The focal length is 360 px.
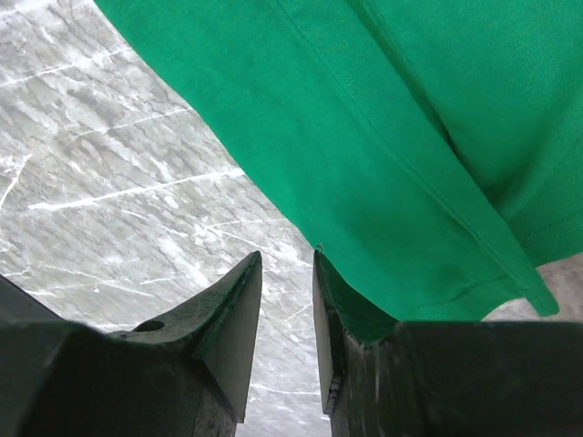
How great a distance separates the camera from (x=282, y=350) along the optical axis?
296mm

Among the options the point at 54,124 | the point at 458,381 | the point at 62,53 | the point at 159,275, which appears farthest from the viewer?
the point at 159,275

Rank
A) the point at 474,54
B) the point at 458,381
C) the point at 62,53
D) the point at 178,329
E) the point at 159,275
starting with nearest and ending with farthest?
the point at 458,381 < the point at 178,329 < the point at 474,54 < the point at 62,53 < the point at 159,275

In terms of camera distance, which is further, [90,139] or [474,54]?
[90,139]

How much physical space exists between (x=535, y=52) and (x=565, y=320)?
168mm

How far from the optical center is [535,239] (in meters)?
0.182

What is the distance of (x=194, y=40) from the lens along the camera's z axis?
160 millimetres

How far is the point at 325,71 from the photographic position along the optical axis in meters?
0.159

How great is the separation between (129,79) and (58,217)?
131mm

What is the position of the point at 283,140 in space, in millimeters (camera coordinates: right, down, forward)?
(-8, -38, 181)

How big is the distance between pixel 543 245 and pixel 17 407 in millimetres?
214

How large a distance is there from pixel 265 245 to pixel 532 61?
6.56 inches

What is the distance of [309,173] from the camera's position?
0.190 meters

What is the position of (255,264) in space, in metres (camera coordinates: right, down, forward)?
(-0.016, 0.017, 0.131)

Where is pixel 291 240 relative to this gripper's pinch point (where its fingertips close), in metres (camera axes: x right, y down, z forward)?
(0.001, -0.003, 0.076)

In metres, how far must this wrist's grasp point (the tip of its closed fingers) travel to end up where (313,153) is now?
0.062

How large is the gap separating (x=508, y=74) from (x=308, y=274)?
6.17 inches

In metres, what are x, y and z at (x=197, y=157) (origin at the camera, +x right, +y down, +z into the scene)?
(-0.057, -0.034, 0.202)

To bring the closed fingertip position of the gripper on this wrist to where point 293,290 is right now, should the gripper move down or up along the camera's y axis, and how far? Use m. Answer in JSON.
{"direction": "down", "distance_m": 0.033}

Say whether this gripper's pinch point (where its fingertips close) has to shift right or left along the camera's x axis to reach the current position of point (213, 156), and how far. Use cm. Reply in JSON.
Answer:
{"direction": "left", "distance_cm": 4.2}

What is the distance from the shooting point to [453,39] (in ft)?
0.469

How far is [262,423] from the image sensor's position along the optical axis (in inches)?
15.09

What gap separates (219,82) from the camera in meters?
0.169

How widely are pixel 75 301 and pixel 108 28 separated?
244 mm

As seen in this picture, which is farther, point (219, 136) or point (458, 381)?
point (219, 136)

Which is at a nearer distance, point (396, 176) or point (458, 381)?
point (458, 381)

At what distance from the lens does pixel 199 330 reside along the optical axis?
73mm
